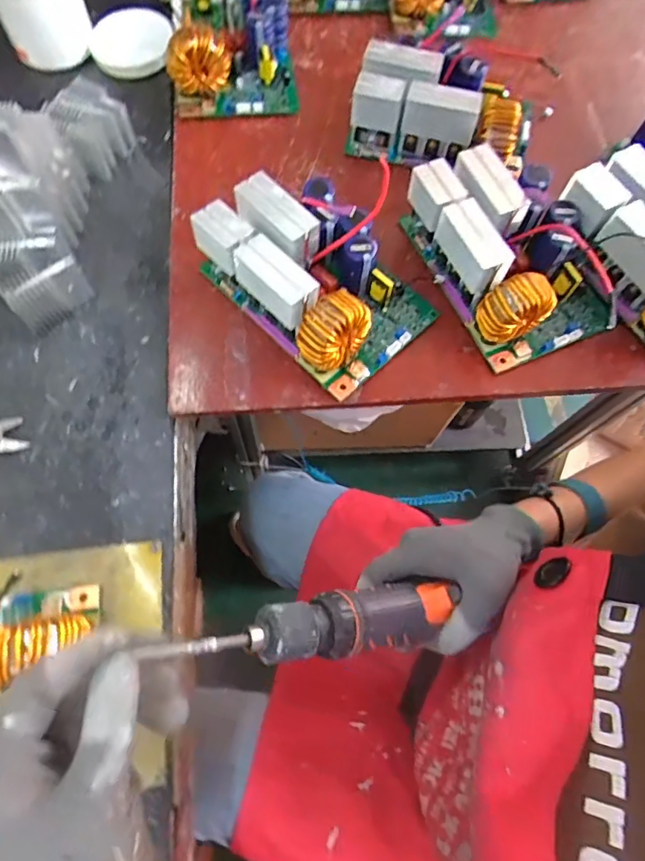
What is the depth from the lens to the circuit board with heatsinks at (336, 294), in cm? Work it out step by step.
Edges: (250, 175), (403, 349)
Real size across the view ~ 21.0 cm
Size in pixels = sqrt((403 - 250)**2 + (349 - 175)**2) = 232 px
Focal length ~ 510 px
Depth = focal length * real size / size in pixels = 510 * 21.0 / 232 = 46.2 cm
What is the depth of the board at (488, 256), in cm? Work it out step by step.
Edges: (441, 158), (561, 349)
Real size across the view ~ 21.1 cm
Size in pixels = sqrt((561 - 441)**2 + (349 - 158)**2) = 226 px
Depth = focal length * real size / size in pixels = 510 * 21.1 / 226 = 47.6 cm
